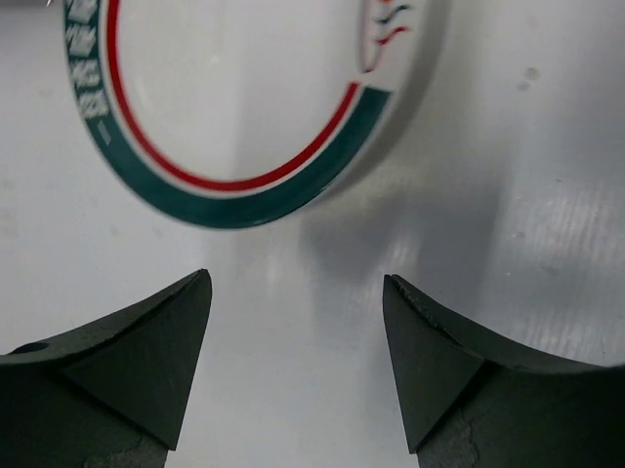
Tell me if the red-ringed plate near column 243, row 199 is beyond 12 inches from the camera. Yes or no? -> no
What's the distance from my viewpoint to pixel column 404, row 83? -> The estimated depth of pixel column 404, row 83 from the camera is 6.5 inches.
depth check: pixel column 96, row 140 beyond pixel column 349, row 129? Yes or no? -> yes
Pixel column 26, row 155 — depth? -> The distance from the camera to pixel column 26, row 155 is 10.7 inches.
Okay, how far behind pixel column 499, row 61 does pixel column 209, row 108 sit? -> Compared with pixel column 499, row 61, pixel column 209, row 108 is farther from the lens by 2.2 inches.
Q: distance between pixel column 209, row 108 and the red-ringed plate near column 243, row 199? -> The segment joining pixel column 209, row 108 and the red-ringed plate near column 243, row 199 has a length of 2.2 inches.
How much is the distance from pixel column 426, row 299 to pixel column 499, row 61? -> A straight line from pixel column 426, row 299 to pixel column 499, row 61 would be 4.0 inches long.
